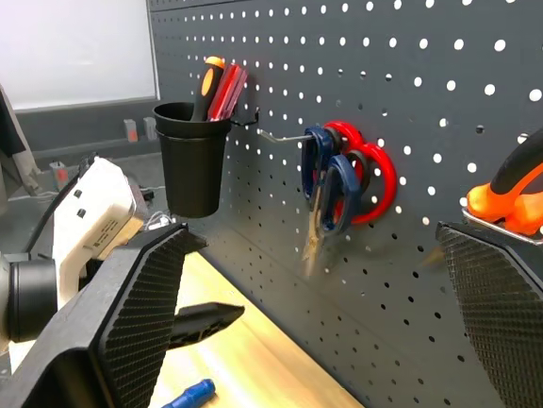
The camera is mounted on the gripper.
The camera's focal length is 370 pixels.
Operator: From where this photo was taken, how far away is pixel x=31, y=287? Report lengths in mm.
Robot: 227 mm
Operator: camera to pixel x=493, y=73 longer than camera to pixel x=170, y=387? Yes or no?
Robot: no
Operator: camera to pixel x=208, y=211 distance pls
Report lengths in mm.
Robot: 440 mm
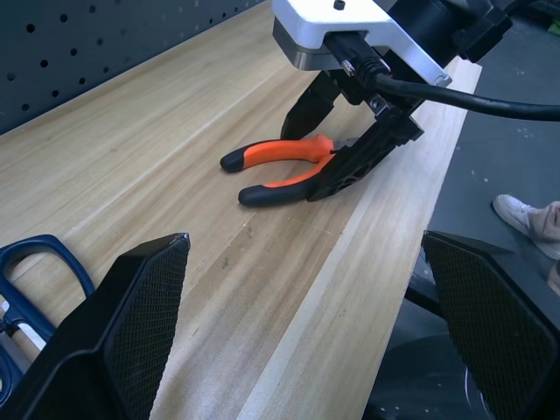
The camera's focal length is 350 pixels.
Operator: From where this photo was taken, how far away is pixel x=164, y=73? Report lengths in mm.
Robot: 315 mm
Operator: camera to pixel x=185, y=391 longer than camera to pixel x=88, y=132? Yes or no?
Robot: no
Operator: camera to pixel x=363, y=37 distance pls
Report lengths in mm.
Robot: 169 mm
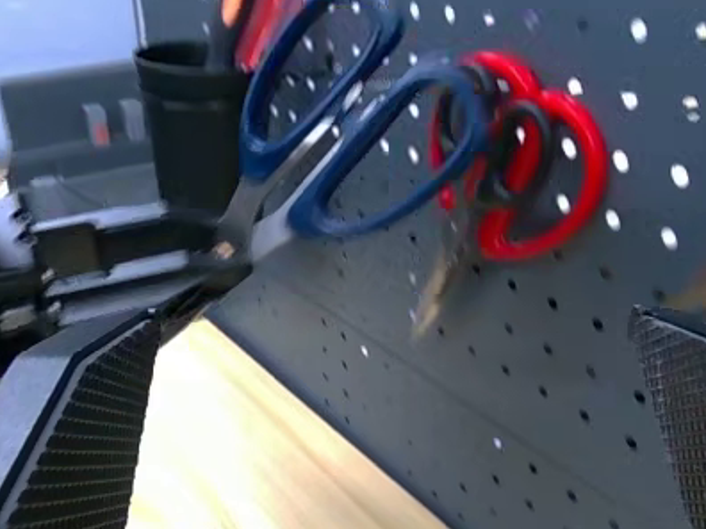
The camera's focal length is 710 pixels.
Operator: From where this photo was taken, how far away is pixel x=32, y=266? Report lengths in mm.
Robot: 229 mm
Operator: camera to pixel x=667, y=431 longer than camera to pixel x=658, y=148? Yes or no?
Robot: no
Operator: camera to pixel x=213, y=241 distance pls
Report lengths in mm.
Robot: 277 mm
